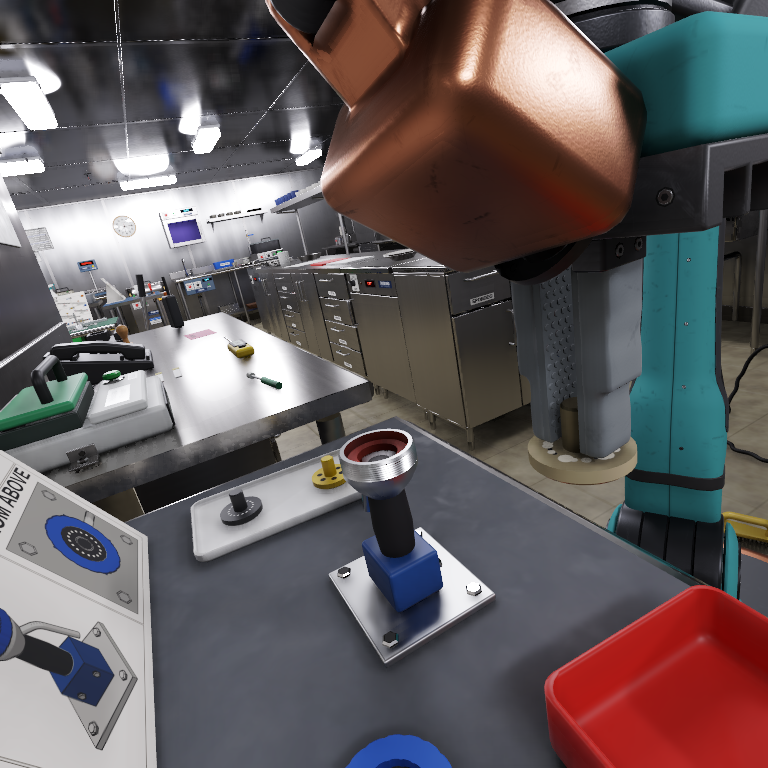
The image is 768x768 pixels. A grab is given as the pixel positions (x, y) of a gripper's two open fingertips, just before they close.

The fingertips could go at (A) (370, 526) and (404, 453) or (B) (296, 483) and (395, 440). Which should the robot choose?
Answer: A

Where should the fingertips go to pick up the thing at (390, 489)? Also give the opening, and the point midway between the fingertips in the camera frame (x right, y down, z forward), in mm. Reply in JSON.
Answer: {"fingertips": [[335, 507], [428, 465]], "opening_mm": 73, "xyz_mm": [0, 70, 320]}

